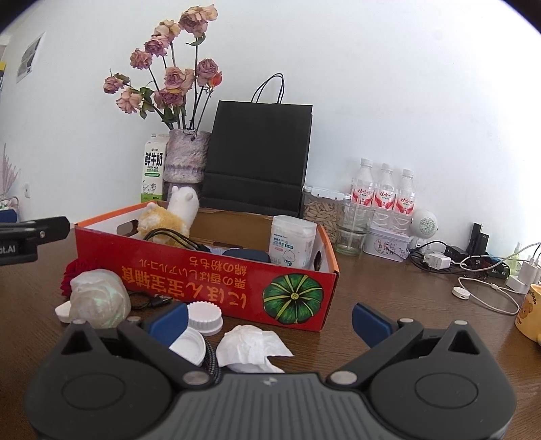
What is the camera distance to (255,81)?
0.625 m

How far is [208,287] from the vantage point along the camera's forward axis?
0.248 m

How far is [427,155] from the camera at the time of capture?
585 mm

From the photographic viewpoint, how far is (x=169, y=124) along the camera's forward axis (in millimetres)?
600

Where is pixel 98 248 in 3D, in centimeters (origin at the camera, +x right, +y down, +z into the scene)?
(-20.8, 0.5, 25.2)

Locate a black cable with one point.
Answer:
(176,239)

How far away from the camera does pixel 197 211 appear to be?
16.69 inches

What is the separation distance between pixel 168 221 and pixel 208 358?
0.774 feet

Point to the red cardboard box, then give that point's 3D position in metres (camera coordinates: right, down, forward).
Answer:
[216,288], at (-0.055, 0.044, 0.247)

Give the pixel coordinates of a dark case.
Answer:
[247,256]

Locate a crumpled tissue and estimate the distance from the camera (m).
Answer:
[252,347], 0.182 m

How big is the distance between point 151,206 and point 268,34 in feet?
2.155

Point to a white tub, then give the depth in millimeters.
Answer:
(292, 240), 367 millimeters

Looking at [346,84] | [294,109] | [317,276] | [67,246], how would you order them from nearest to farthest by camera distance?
1. [317,276]
2. [67,246]
3. [294,109]
4. [346,84]

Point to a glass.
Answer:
[352, 230]

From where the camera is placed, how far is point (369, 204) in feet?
1.999

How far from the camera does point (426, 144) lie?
577 mm

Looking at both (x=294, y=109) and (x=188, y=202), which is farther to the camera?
(x=294, y=109)

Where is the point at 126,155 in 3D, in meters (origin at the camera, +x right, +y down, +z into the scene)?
(-0.524, -0.324, 0.765)

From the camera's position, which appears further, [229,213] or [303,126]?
[303,126]

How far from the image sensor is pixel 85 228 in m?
0.249

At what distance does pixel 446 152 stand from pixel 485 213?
242mm

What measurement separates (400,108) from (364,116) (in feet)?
0.379
